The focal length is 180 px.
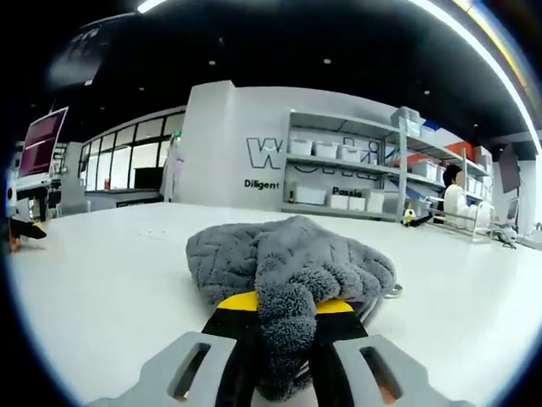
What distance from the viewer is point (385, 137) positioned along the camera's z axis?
7.405 ft

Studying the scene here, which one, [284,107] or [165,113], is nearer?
[284,107]

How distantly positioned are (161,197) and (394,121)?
3.827m

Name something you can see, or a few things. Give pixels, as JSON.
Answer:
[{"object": "white table", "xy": [102, 297]}]

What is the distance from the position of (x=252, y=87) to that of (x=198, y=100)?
3.063 ft

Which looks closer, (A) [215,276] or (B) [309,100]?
(A) [215,276]

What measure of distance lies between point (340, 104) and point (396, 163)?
4.444 ft

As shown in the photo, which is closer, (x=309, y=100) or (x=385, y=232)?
(x=385, y=232)

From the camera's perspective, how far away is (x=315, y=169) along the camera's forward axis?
2565 mm

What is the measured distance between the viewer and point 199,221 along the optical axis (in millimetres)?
530

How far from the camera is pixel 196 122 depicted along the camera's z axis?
2338mm

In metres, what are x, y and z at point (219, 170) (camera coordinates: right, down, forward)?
(-0.923, -0.618, 2.495)

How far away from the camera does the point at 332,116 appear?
189.2cm

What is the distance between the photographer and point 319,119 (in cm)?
203.2

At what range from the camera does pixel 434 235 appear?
560mm

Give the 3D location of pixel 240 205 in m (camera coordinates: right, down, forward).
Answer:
(-0.633, -0.089, 2.663)

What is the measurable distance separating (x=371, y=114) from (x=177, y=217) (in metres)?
3.193

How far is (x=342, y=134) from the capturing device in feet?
8.146
